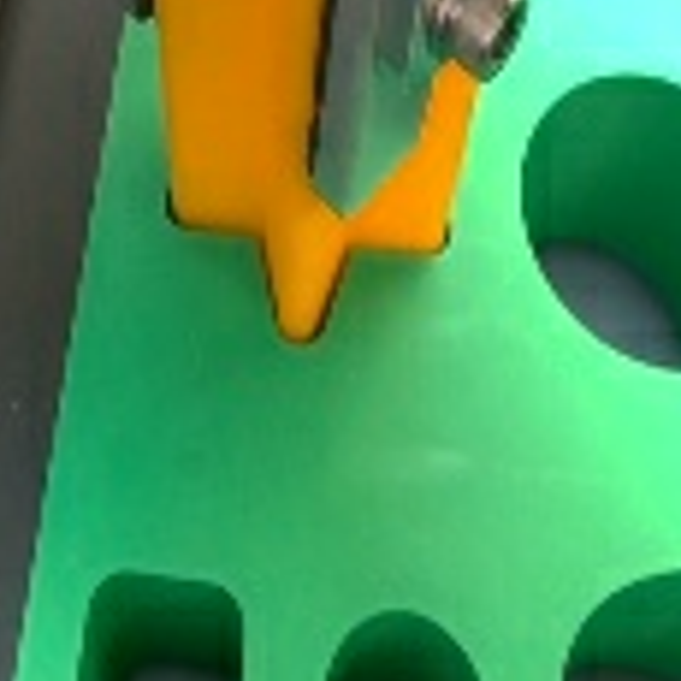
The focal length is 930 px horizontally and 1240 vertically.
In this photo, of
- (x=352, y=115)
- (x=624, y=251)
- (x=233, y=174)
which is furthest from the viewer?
(x=624, y=251)

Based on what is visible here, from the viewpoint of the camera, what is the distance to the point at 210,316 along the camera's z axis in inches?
6.48

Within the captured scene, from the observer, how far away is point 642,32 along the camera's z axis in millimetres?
201

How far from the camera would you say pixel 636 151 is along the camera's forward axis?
0.208 m

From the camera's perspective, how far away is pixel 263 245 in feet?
0.543

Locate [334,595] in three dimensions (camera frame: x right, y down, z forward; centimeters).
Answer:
(-0.1, 3.0, 15.0)

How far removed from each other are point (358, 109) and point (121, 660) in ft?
0.289

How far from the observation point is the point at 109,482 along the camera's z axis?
151 mm

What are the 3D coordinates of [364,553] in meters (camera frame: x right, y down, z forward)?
(0.003, 0.025, 0.153)

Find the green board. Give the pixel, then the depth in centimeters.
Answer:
(233, 458), 15.6 centimeters

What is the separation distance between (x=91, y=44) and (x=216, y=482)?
0.468ft

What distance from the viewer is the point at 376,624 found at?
0.152 meters

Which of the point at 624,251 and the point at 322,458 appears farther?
the point at 624,251

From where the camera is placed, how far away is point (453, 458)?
0.160m

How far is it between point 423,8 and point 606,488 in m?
0.073

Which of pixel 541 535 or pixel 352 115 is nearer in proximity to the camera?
pixel 352 115

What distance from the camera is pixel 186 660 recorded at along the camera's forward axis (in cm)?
17.2
